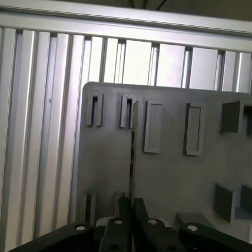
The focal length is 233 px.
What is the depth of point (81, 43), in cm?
27.0
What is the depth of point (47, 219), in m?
0.274
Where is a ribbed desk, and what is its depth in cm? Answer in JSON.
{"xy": [30, 143], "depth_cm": 27.1}
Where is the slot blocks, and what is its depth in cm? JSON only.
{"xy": [153, 126], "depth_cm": 25.8}
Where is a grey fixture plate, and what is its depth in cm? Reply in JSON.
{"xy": [172, 172], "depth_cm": 26.7}
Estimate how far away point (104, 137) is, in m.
0.266
